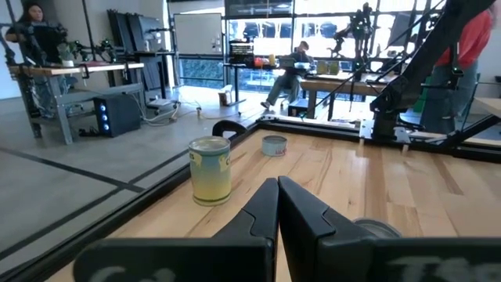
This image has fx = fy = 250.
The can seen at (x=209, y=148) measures 62 mm across.
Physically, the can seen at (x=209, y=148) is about 114 mm in length.
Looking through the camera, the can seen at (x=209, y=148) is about 395 mm away.
